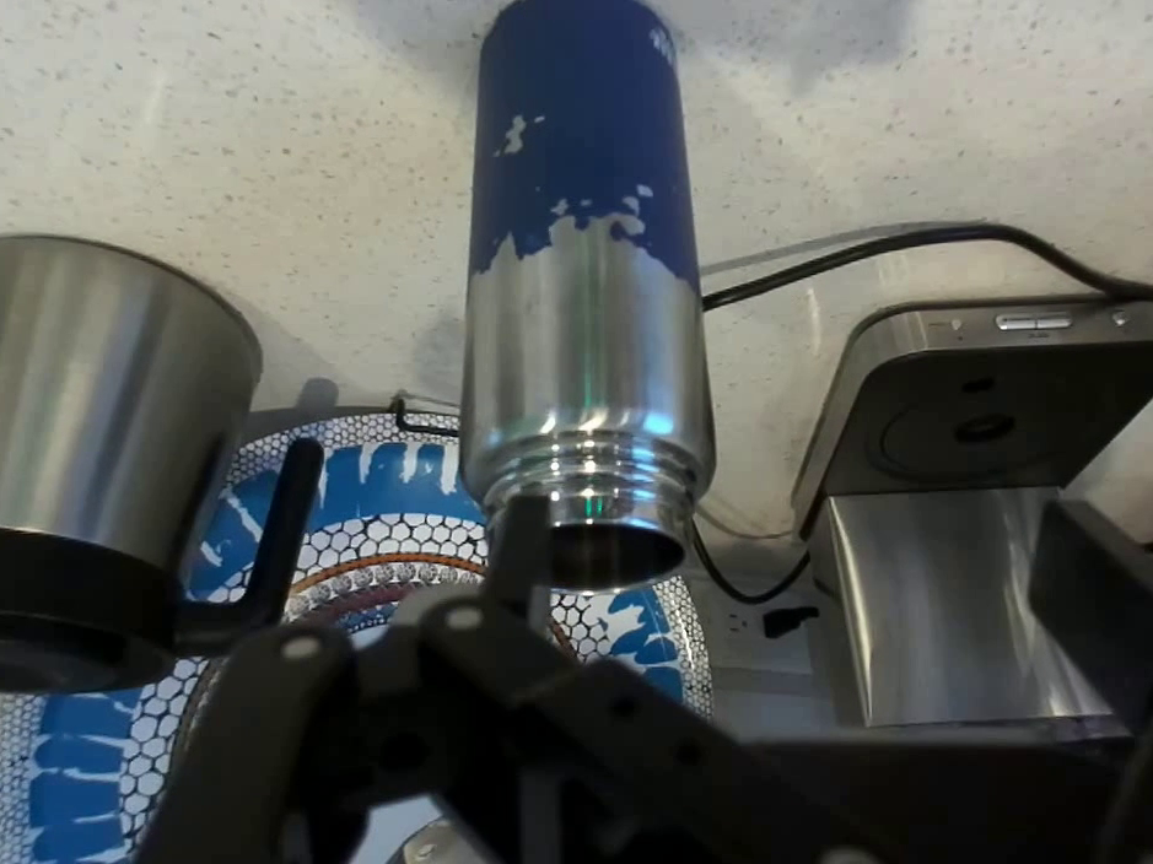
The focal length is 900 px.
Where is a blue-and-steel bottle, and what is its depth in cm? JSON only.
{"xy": [590, 289], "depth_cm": 24.0}
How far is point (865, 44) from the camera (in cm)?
33.9
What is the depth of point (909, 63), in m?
0.348
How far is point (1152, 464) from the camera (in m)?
0.674
